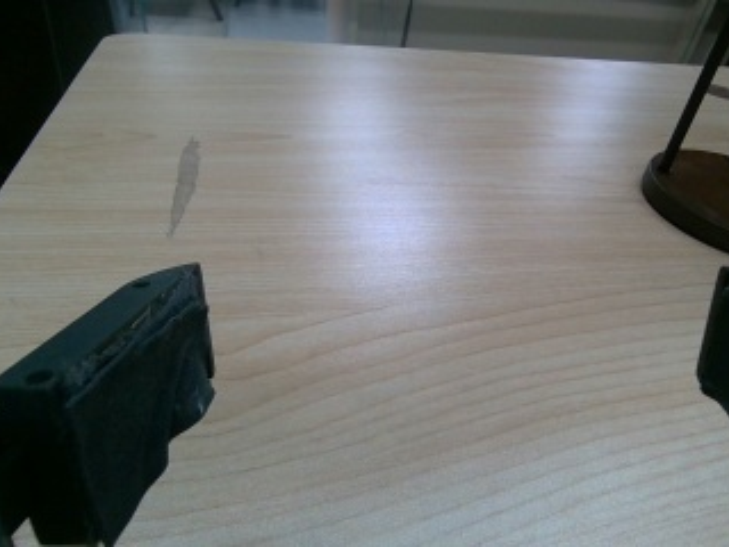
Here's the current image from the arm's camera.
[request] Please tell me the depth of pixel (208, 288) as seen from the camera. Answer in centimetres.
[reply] Close to 18.6 cm.
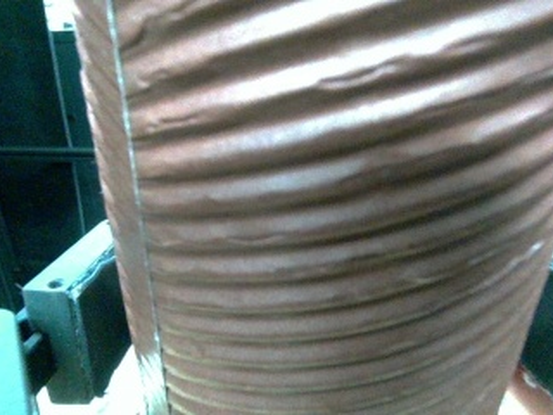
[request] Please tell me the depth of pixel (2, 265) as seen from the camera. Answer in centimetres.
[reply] Close to 129.5 cm.
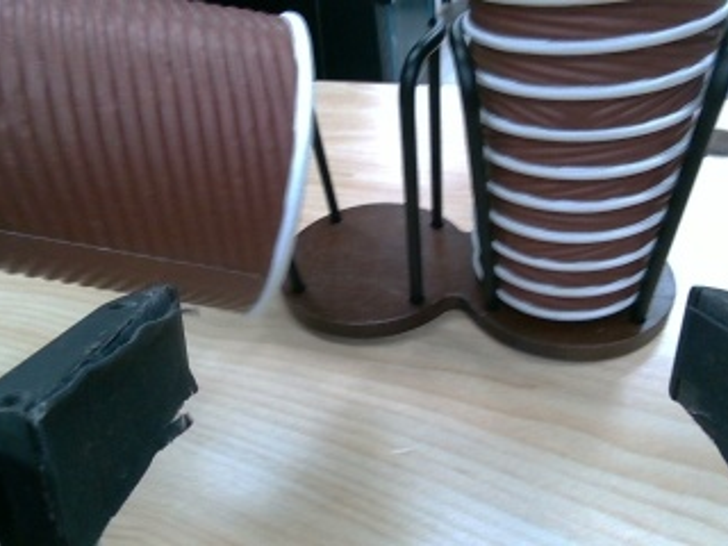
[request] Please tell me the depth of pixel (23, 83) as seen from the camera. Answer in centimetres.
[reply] Close to 9.9 cm.
